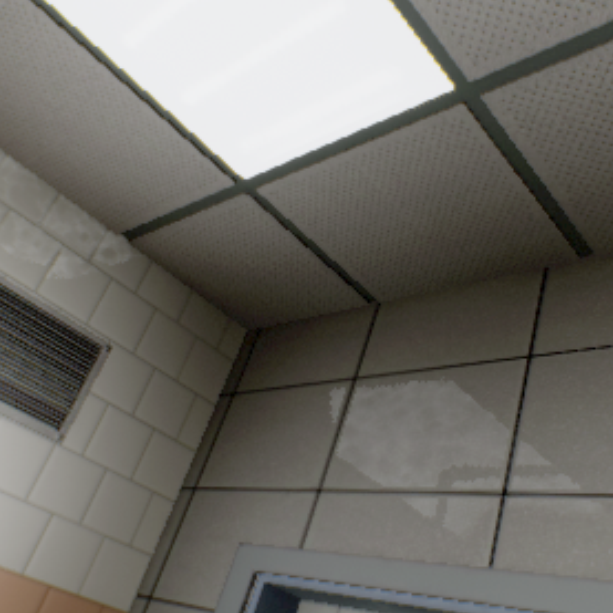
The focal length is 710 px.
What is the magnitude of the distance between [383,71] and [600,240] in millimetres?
922

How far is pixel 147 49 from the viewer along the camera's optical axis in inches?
89.8

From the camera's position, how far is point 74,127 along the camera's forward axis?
2751 millimetres

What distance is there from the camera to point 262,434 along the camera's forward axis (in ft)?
10.3

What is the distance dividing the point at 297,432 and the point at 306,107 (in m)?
1.36

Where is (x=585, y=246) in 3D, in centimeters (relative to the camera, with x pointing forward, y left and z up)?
(236, -97, 20)

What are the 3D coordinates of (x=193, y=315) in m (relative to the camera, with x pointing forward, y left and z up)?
(3.55, 0.54, -0.05)

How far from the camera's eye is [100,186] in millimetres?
3042

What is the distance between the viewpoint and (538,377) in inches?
88.7

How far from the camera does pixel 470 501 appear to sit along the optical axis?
7.11ft

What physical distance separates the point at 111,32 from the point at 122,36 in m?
0.03

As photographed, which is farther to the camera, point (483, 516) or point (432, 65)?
point (483, 516)

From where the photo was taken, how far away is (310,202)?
2.65 meters

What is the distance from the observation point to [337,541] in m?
2.47

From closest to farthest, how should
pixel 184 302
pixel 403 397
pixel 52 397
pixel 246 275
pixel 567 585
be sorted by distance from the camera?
pixel 567 585
pixel 403 397
pixel 52 397
pixel 246 275
pixel 184 302

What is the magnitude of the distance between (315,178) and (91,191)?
1.09 m

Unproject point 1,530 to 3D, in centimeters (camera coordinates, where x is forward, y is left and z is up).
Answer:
(280, 115, -86)

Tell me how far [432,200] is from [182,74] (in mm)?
908

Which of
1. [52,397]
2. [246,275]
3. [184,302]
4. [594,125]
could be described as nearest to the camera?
[594,125]

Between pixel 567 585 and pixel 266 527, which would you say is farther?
pixel 266 527

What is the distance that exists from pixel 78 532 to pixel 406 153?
203cm

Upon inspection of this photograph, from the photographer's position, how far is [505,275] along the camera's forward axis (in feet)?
8.62

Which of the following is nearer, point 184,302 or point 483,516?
point 483,516
